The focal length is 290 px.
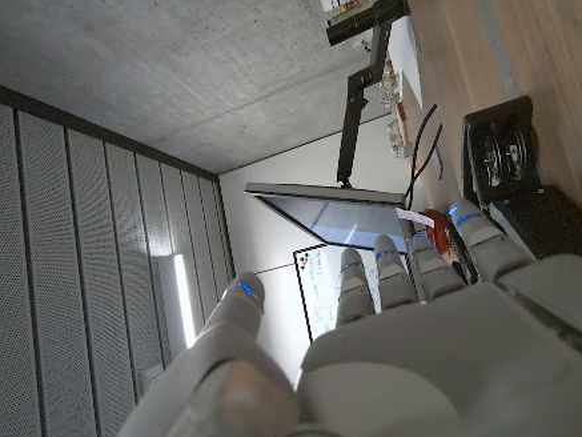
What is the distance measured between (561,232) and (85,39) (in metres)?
1.574

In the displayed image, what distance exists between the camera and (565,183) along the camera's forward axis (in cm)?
19.2

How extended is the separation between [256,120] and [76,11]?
3.314ft

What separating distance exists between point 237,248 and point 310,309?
0.875 meters

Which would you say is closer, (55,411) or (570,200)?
(570,200)

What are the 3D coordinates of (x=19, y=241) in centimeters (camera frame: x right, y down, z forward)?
(-107.0, 9.0, 129.0)

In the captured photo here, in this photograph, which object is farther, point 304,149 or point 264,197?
point 304,149

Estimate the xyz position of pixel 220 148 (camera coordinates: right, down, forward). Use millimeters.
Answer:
(-506, -470, 2268)

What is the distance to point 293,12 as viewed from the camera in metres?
1.275

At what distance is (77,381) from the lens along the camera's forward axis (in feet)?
4.369

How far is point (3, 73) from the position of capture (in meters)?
1.341

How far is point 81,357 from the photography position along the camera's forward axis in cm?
137.2

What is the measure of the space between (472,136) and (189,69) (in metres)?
1.522

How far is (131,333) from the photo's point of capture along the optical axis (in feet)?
5.287

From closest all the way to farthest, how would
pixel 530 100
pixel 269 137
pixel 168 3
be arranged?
pixel 530 100 → pixel 168 3 → pixel 269 137

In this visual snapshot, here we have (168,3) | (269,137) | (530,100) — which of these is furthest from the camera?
(269,137)

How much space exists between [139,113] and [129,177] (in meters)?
0.360

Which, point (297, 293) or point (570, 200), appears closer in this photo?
point (570, 200)

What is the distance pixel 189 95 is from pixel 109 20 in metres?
0.487

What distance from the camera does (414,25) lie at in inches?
21.86

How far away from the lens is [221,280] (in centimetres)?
242.3

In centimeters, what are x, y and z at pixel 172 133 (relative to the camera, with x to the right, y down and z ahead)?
(-73.9, -48.9, 198.7)

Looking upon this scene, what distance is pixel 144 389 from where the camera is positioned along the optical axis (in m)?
1.590
